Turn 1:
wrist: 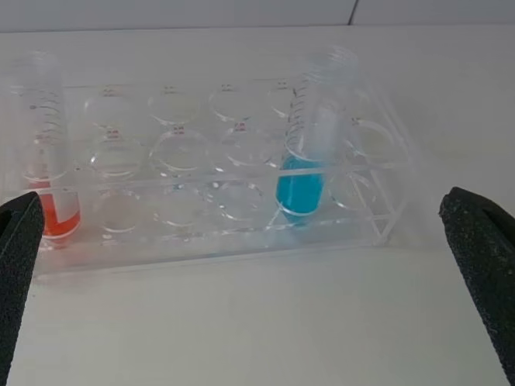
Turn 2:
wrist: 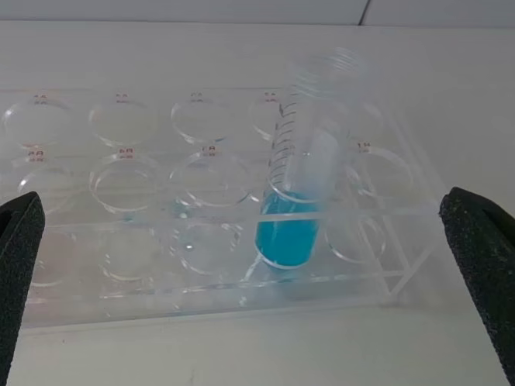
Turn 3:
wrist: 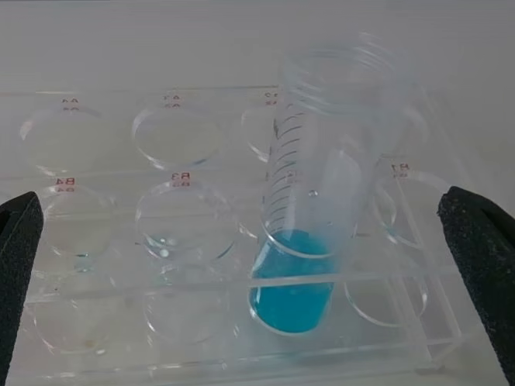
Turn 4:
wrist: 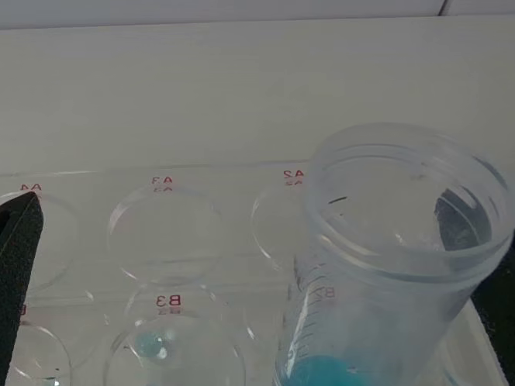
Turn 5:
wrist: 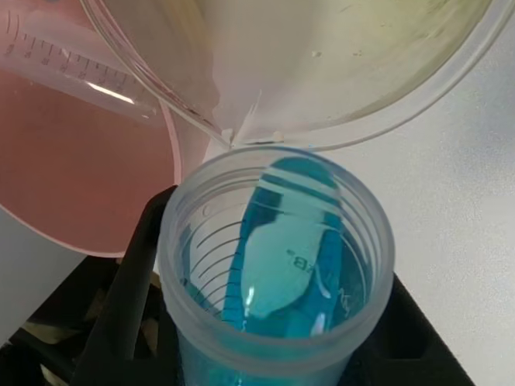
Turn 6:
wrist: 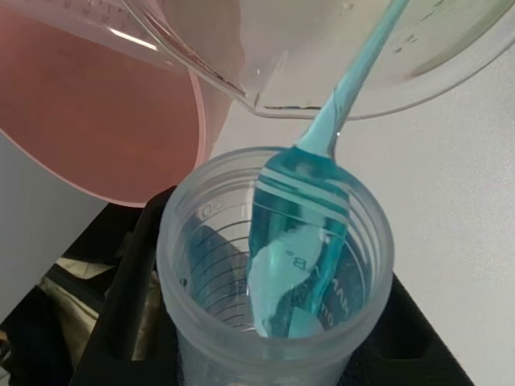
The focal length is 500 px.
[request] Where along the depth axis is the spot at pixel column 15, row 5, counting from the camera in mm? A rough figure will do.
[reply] 217mm
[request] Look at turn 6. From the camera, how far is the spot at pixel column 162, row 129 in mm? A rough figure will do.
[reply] 239mm
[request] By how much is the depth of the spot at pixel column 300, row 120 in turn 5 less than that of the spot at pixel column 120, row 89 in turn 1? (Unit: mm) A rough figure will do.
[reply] 172mm
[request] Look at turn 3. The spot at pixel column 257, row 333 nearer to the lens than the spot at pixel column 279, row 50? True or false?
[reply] true
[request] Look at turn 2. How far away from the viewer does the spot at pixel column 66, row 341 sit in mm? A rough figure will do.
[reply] 227mm
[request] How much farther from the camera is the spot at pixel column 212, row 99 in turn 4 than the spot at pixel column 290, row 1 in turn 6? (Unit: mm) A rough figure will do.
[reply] 45mm
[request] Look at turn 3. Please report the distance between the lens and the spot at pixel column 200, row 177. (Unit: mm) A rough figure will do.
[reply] 254mm
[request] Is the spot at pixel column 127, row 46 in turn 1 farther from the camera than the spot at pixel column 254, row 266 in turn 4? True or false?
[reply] true
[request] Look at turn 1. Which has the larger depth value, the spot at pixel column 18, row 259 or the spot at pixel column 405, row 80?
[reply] the spot at pixel column 405, row 80
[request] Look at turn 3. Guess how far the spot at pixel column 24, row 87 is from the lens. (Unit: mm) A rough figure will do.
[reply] 275mm
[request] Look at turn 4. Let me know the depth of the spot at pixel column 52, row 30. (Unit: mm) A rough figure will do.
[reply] 287mm
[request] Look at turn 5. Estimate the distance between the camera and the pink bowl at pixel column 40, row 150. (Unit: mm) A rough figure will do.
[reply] 247mm
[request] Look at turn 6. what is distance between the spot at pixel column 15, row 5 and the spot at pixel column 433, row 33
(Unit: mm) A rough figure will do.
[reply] 176mm
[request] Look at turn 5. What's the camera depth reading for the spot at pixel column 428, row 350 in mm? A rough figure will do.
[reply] 81mm
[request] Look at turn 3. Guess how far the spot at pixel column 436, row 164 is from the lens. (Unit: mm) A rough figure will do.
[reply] 286mm
